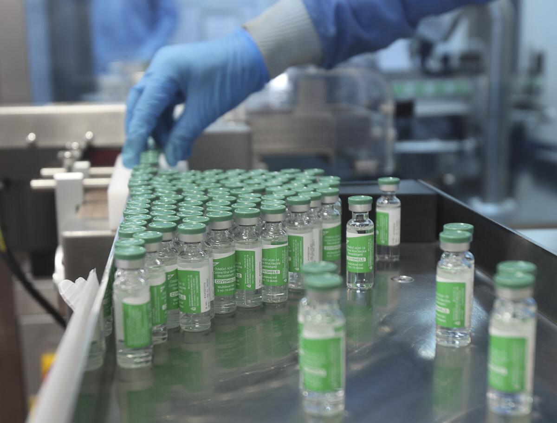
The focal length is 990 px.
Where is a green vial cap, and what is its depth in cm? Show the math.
Location: (514, 280)
Edge pixels: (495, 280), (534, 280)
Size in the image = 534 - 495 = 39 px
Actual size ≈ 2.0 cm
Distance = focal length · actual size / size in the image = 990 · 2.0 / 39 = 50.8 cm
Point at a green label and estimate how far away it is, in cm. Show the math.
Location: (322, 360)
Edge pixels: (321, 392), (322, 333)
Size in the image = √((322 - 321)² + (392 - 333)²) = 59 px
Actual size ≈ 3.0 cm
Distance = focal length · actual size / size in the image = 990 · 3.0 / 59 = 50.3 cm
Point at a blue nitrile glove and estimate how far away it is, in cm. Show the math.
Location: (193, 88)
Edge pixels: (122, 150), (254, 43)
Size in the image = √((254 - 122)² + (150 - 43)²) = 170 px
Actual size ≈ 17.3 cm
Distance = focal length · actual size / size in the image = 990 · 17.3 / 170 = 100.7 cm
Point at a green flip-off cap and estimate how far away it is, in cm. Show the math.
Location: (323, 281)
Edge pixels: (304, 281), (342, 281)
Size in the image = 342 - 304 = 38 px
Actual size ≈ 2.0 cm
Distance = focal length · actual size / size in the image = 990 · 2.0 / 38 = 52.1 cm
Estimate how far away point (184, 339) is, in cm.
62.5
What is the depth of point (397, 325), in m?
0.64
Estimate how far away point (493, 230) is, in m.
0.75
